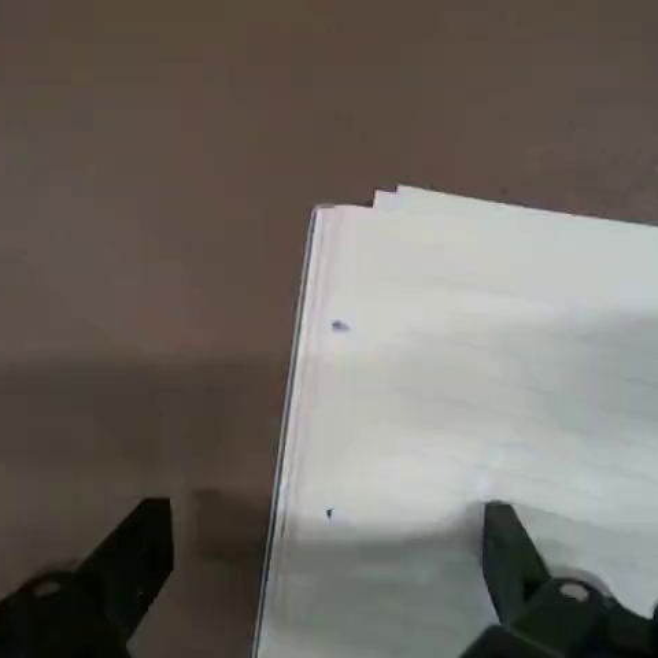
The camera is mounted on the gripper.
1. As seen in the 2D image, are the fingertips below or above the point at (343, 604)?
The fingertips appear above the point at (343, 604) in the 2D image.
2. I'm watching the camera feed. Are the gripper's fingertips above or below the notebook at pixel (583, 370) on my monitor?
The gripper's fingertips appear below the notebook at pixel (583, 370) in the picture.
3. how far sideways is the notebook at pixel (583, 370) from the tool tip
6.8 centimeters right, roughly.
